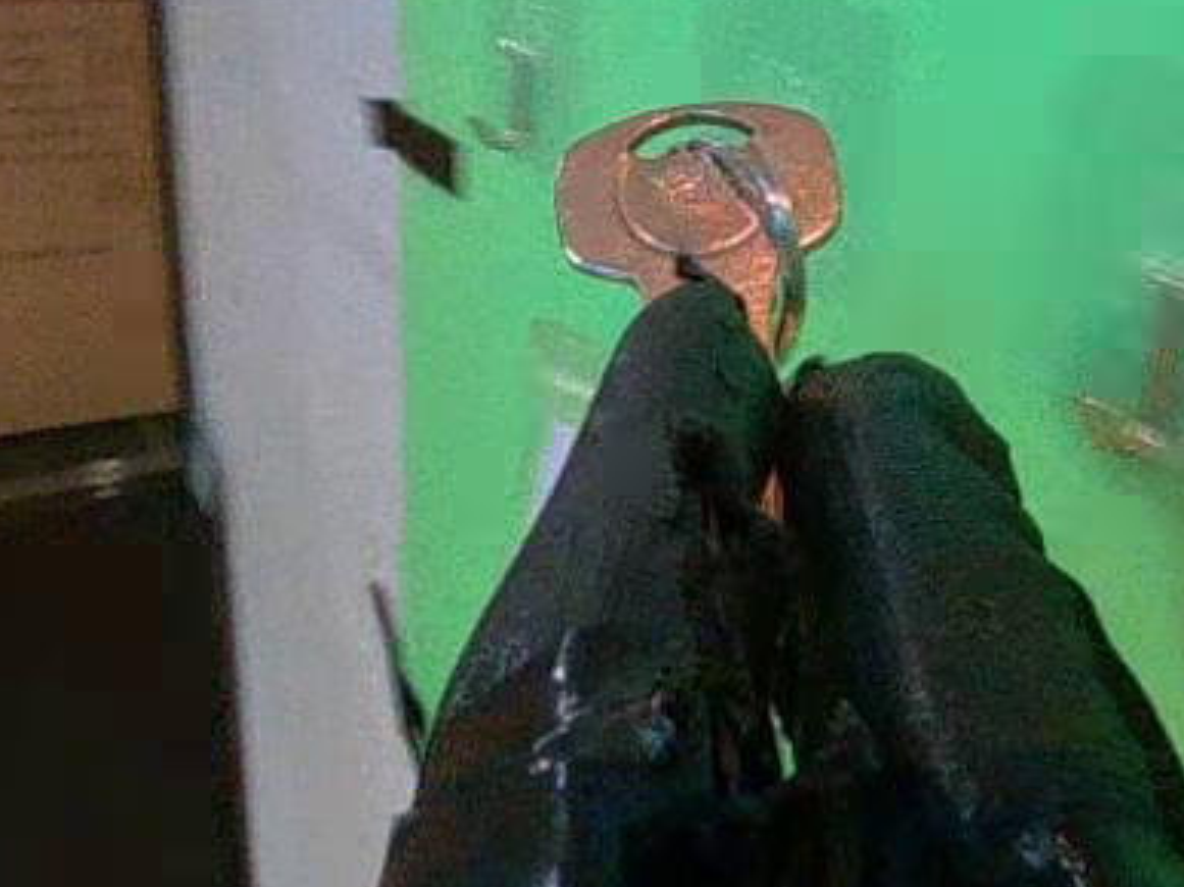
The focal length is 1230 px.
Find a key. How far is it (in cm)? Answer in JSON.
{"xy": [702, 200], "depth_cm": 12.0}
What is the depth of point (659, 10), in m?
0.257
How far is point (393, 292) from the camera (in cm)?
42.4
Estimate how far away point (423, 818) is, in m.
0.062
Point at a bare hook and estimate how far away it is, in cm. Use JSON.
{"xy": [1164, 371], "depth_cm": 16.6}
